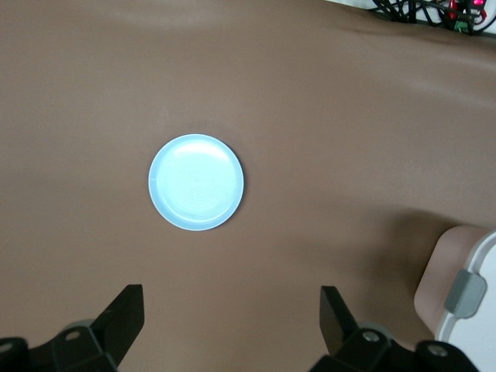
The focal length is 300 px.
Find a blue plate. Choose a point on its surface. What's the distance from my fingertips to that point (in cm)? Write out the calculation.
Where the fingertips would meet: at (231, 302), depth ~ 16.4 cm
Blue plate: at (195, 177), depth ~ 58.4 cm
Ahead = object depth - fingertip depth = 58.4 - 16.4 = 42.0 cm
Right of the fingertips ~ -9.6 cm
Down from the fingertips ~ -8.4 cm
Total distance = sqrt(ahead**2 + right**2 + down**2) = sqrt(42.0**2 + (-9.6)**2 + (-8.4)**2) = 43.9 cm
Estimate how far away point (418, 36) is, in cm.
54.2
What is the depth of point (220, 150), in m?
0.573
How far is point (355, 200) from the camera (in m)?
0.572
